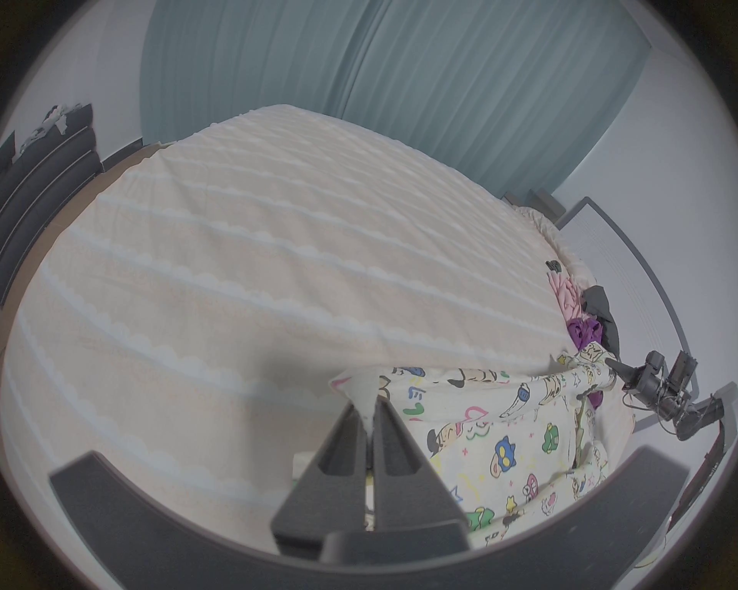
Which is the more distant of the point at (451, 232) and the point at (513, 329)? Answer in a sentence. The point at (451, 232) is further.
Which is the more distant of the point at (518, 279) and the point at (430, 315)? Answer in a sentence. The point at (518, 279) is further.
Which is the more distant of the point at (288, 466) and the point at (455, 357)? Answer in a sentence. The point at (455, 357) is further.
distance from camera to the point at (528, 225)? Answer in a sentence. The camera is 90.5 cm from the point at (528, 225).
